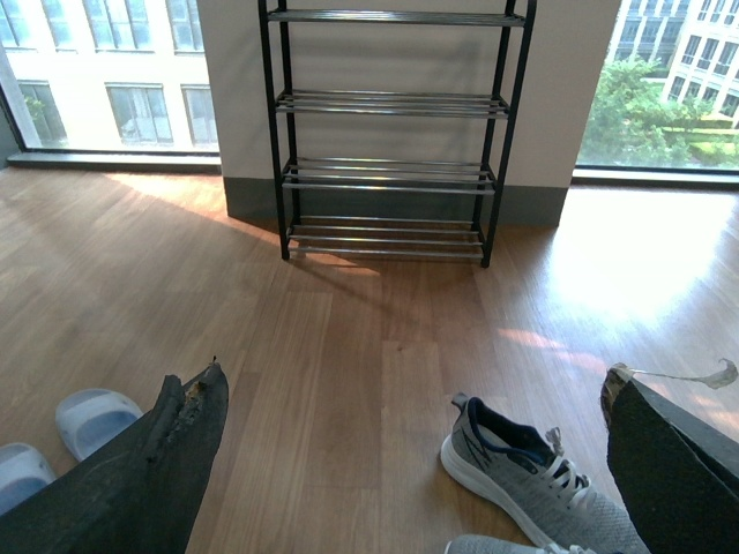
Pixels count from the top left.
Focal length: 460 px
Which is the far one, the spot at pixel (x=435, y=431) or the spot at pixel (x=477, y=483)?

the spot at pixel (x=435, y=431)

Distance, the slide slippers @ (x=94, y=419) to the shoe rack @ (x=393, y=104)?

around 90.7 cm

Checking: how far is the spot at pixel (x=435, y=431) from the spot at pixel (x=398, y=438)?

around 5.8 cm

Give me the range from the camera to the shoe rack @ (x=393, y=104).

around 112.1 cm

Hey, which is nearer the camera, the slide slippers @ (x=94, y=419) or the spot at pixel (x=252, y=167)?

the slide slippers @ (x=94, y=419)

